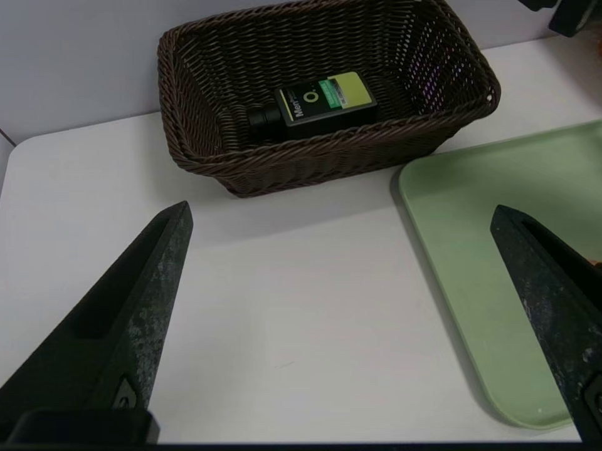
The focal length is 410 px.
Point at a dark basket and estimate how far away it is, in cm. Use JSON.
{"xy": [238, 54], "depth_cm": 44.5}
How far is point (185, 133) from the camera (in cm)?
35.5
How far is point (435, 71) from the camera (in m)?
0.428
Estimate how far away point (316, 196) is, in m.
0.427
